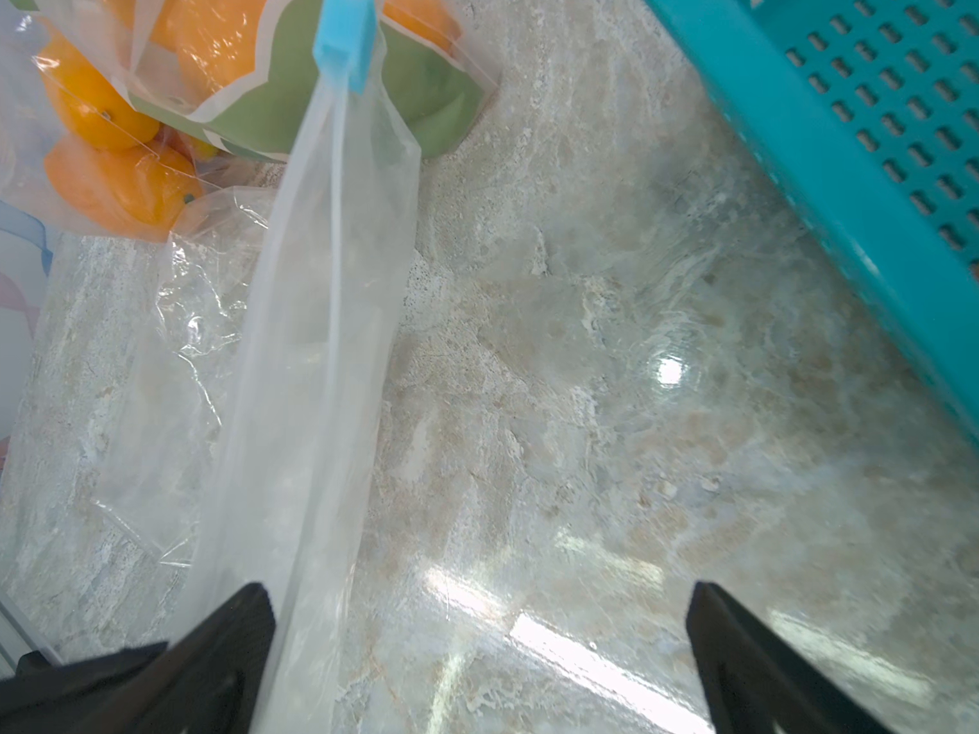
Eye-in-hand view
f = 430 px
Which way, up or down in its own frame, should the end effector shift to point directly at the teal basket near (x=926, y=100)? The gripper should go up.
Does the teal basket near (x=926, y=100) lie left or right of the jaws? Right.
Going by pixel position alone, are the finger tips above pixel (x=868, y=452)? No.
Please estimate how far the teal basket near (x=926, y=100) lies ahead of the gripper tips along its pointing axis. The teal basket near (x=926, y=100) is 13.2 cm ahead.
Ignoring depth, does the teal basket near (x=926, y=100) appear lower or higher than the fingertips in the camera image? The teal basket near (x=926, y=100) is higher in the camera image.
